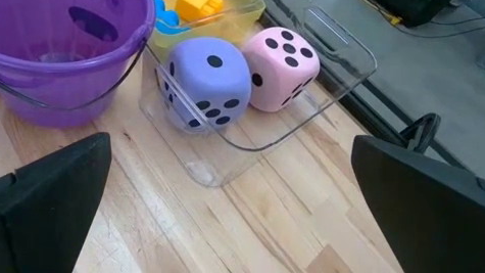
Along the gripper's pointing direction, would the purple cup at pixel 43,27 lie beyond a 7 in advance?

yep

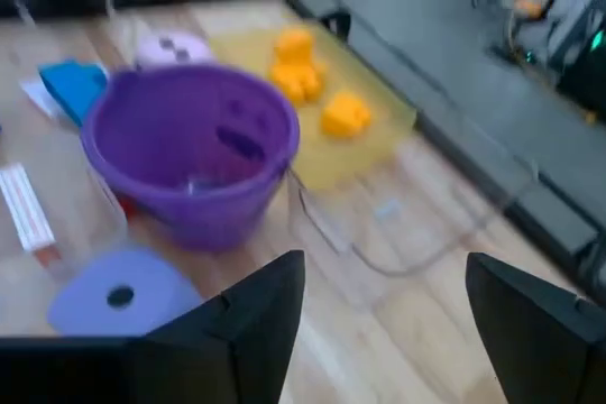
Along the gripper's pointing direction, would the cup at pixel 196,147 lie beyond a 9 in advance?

yep

